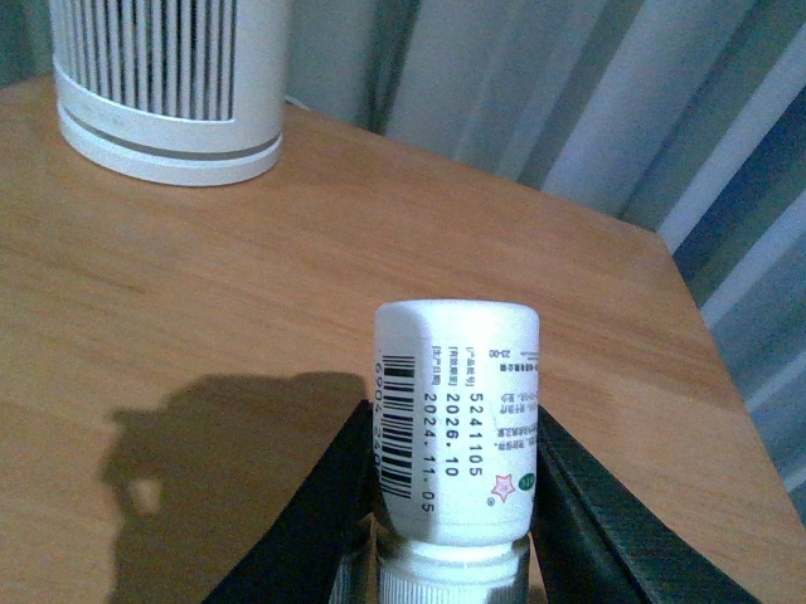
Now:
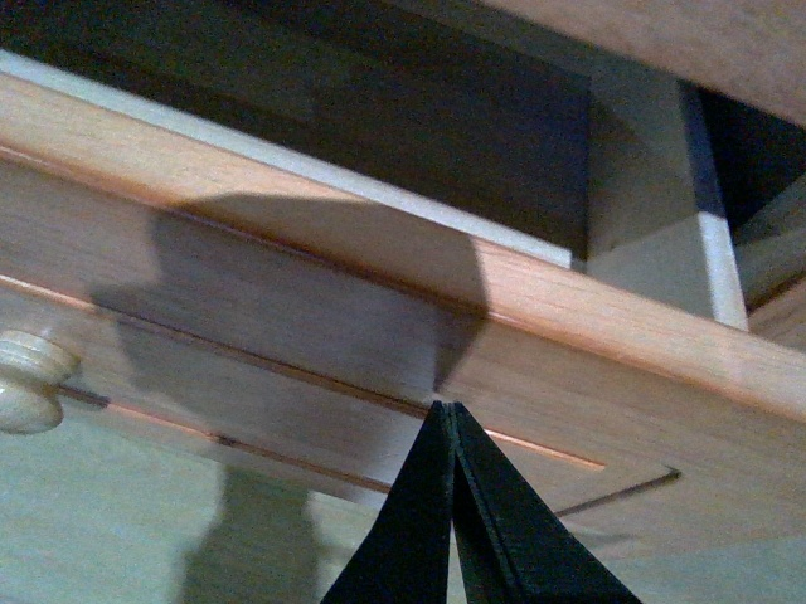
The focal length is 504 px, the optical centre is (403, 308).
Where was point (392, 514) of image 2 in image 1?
on the gripper
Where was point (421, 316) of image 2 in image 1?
out of view
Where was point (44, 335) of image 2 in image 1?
out of view
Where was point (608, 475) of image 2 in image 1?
out of view
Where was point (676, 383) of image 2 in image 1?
out of view
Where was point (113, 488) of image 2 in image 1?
out of view
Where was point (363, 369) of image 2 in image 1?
out of view
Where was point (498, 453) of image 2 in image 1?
on the gripper
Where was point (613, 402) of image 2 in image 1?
out of view
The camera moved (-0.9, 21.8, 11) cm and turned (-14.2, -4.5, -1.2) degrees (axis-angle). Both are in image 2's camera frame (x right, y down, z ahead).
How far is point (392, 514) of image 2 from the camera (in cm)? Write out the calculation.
Same point in image 1: it moves with the camera, so can't triangulate
Depth by eye ≈ 6.9 cm
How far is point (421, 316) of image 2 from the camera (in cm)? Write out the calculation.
Same point in image 1: out of view, so can't triangulate
Depth by eye ≈ 8.0 cm
